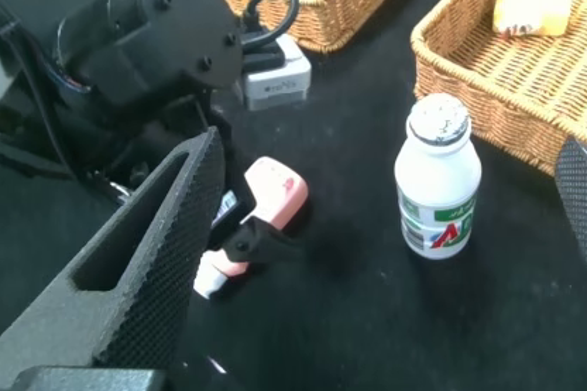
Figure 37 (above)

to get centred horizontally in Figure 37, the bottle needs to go left.
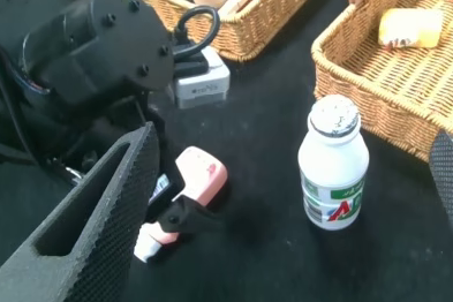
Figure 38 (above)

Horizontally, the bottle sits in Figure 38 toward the right.
